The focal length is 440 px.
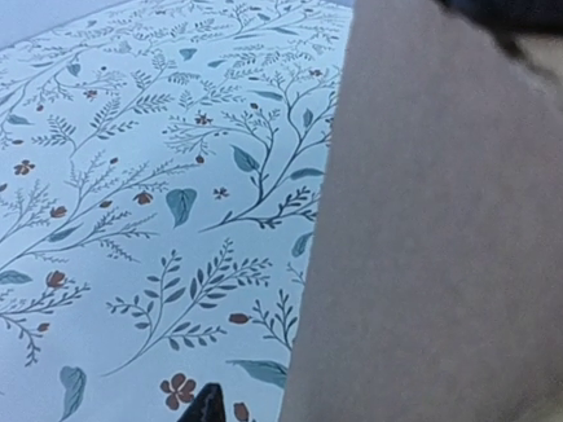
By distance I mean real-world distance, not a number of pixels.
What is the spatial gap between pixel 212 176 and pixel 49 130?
14.7cm

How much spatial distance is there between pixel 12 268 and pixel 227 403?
14.3cm

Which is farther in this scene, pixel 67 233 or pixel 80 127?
pixel 80 127

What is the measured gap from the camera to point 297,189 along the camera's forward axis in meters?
0.288

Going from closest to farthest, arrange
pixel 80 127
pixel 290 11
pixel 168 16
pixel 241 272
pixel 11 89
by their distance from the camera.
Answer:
pixel 241 272 → pixel 80 127 → pixel 11 89 → pixel 168 16 → pixel 290 11

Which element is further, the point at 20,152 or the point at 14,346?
the point at 20,152

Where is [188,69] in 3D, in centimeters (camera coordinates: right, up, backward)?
(-9.1, 13.5, -40.3)

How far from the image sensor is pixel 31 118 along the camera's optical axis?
0.325 meters

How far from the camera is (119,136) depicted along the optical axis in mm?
316

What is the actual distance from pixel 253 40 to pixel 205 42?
2.11 inches

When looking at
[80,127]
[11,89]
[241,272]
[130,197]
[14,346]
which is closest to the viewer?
[14,346]

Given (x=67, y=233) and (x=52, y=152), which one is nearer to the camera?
(x=67, y=233)

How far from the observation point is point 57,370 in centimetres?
18.1

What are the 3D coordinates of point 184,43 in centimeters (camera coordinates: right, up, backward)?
(-10.7, 18.0, -44.7)

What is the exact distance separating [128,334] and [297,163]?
16.6 centimetres

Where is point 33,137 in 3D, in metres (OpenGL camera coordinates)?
(-0.196, 0.054, -0.306)

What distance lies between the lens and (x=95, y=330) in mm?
200

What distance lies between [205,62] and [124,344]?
303 mm

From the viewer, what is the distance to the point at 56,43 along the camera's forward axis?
1.429ft

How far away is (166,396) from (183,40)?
1.270 feet

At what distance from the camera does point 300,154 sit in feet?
1.040

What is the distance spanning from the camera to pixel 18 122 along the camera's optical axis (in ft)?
1.050

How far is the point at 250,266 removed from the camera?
240 mm
